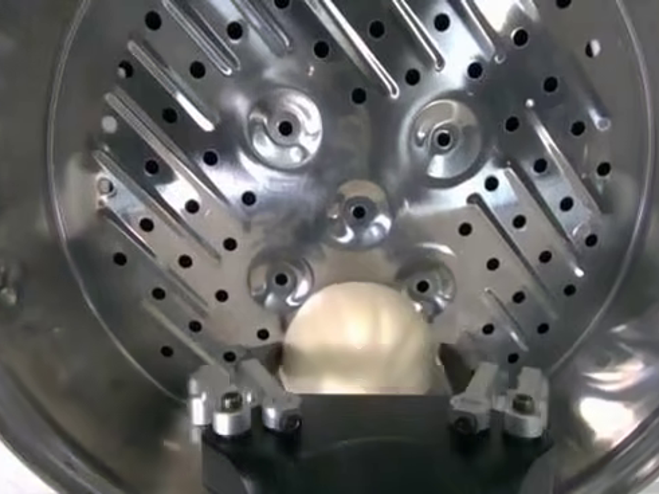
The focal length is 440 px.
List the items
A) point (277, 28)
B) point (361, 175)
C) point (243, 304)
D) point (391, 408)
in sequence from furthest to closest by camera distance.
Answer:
point (243, 304), point (361, 175), point (277, 28), point (391, 408)

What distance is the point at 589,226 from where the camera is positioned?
0.214 meters

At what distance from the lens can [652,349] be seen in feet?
0.618

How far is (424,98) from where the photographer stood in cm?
19.6

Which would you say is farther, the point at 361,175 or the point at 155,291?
the point at 155,291

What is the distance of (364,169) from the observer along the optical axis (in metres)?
0.205

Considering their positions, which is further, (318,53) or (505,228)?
(505,228)

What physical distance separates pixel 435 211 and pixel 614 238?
9.2cm

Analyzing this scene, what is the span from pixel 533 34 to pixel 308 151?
11.1cm

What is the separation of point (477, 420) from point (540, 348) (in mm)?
111

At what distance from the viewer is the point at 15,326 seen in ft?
0.580

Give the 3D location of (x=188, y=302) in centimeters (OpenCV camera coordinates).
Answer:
(-7.2, 2.8, 22.6)

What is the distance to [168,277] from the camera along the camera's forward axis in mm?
222

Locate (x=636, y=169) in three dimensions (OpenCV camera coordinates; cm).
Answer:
(14.7, -3.7, 20.5)

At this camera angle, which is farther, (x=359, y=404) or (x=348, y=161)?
(x=348, y=161)

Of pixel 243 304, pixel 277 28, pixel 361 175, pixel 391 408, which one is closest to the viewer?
pixel 391 408

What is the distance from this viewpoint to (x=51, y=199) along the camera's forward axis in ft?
0.651

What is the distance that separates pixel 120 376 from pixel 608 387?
0.235 metres

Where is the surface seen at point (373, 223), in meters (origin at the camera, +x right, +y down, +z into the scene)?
(0.022, -0.011, 0.212)

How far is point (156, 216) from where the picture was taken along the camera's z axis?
8.35 inches

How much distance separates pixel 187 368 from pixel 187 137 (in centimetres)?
12.1

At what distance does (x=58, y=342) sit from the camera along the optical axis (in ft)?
0.645

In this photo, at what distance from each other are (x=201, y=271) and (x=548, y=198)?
0.174 metres
